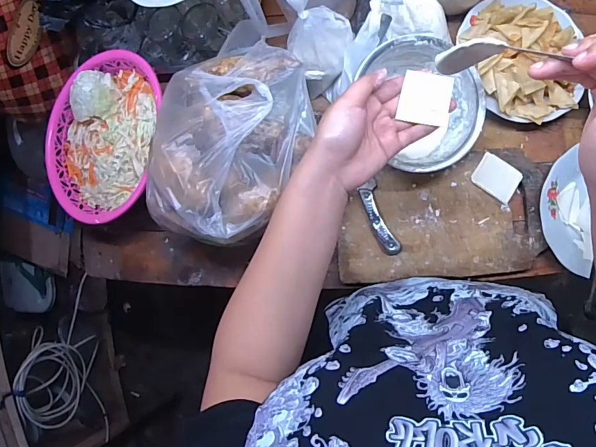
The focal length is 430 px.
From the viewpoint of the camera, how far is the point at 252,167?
0.494 metres

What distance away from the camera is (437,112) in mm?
387

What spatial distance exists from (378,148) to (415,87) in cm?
7.2

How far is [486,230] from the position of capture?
559 mm

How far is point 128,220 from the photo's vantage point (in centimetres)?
69.8

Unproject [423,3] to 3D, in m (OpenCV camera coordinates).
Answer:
(0.157, -0.300, 0.509)

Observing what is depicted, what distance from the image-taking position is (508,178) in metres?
0.542

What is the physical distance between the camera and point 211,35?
2.044 feet

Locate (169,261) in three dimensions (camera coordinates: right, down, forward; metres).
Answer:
(-0.216, 0.066, 0.684)

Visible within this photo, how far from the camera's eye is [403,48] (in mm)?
506

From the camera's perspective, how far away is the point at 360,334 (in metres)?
0.342

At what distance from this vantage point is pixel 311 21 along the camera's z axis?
472 millimetres

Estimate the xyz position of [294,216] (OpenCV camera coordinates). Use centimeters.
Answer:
(-0.3, -0.6, 37.4)
